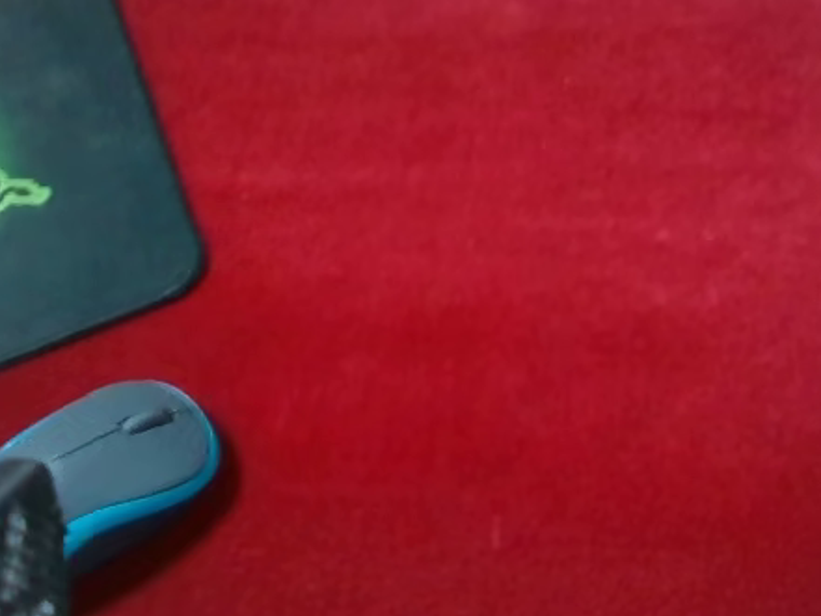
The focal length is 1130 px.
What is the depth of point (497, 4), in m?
0.576
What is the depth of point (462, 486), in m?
0.414
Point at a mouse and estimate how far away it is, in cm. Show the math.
Pixel: (116, 460)
Edge pixels: (64, 406), (156, 525)
Apparent span = √((156 - 64)² + (525 - 406)²) = 150 px
Physical span ≈ 5.6 cm
Depth = focal length · physical span / apparent span = 1130 · 5.6 / 150 = 42.2 cm
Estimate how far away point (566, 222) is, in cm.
48.4
